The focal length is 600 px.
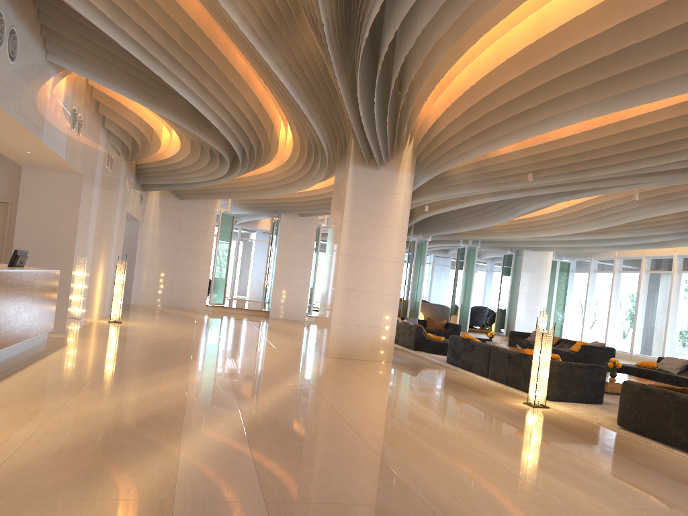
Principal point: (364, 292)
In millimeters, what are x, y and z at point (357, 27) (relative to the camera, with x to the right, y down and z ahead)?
(-70, -2722, 6116)

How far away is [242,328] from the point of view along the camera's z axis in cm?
1460

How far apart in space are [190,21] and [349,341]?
6.07 metres

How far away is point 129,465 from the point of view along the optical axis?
378 cm

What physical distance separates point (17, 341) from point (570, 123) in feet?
23.1

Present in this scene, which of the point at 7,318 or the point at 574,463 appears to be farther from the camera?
the point at 7,318

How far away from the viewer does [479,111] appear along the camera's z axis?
314 inches

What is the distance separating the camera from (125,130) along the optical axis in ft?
39.0

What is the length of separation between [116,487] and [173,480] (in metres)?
0.33

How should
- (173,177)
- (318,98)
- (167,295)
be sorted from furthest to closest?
(167,295), (173,177), (318,98)

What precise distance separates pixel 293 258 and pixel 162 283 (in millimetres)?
4335

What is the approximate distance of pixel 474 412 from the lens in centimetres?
701

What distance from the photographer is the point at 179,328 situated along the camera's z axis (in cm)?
1279

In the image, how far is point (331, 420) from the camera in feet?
18.8

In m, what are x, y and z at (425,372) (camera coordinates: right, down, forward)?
(1.05, 1.38, 10.26)

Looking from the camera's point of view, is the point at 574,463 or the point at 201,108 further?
the point at 201,108

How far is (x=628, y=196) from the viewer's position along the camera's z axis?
12438mm

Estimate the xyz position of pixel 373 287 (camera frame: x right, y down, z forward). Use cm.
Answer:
(17, -8, 1100)

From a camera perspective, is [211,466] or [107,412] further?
[107,412]

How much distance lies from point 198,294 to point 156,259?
173 cm

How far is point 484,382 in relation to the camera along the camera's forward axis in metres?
9.85

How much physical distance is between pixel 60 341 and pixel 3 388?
3597 mm

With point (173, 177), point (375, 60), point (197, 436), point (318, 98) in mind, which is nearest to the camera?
point (197, 436)
